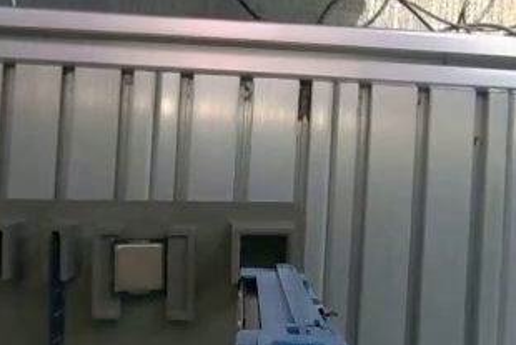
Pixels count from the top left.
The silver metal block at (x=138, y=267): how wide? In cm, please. A gripper closing on the silver metal block at (x=138, y=267) needs an opening of about 3.1cm.
